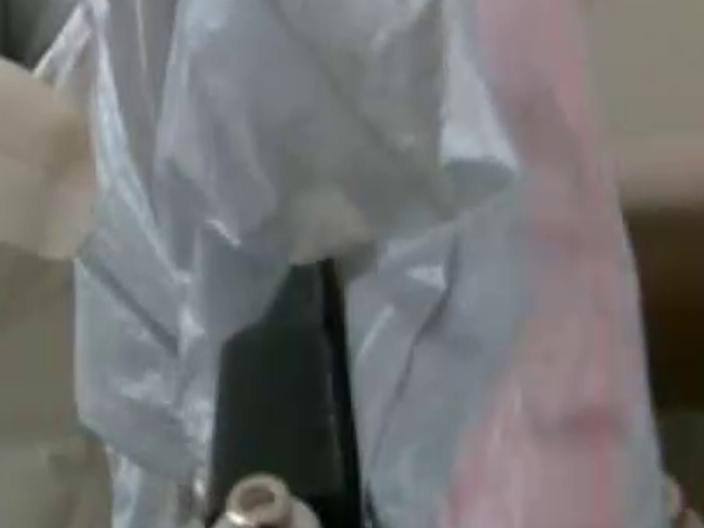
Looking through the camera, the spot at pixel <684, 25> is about 38 centimeters away.
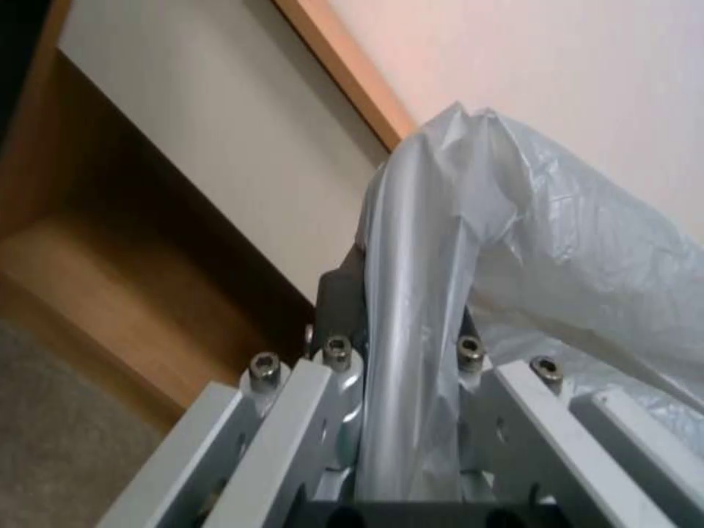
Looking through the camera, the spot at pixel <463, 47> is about 60 centimeters away.
